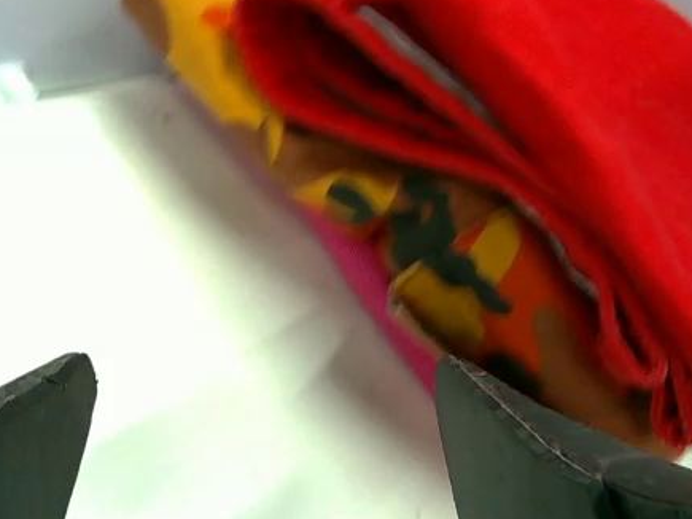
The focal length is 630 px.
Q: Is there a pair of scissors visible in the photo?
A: No, there is no pair of scissors visible in the photo.
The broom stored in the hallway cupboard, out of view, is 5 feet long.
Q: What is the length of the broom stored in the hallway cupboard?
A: 5 feet.
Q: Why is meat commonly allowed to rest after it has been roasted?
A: Resting allows the juices to redistribute, so that the meat stays moist when it is carved.
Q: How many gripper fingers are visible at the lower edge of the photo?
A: Two gripper fingers.
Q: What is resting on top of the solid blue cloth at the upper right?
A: That cloth is red, not blue.
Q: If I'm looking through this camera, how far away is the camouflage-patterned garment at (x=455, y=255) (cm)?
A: Estimated at 20.9 cm.
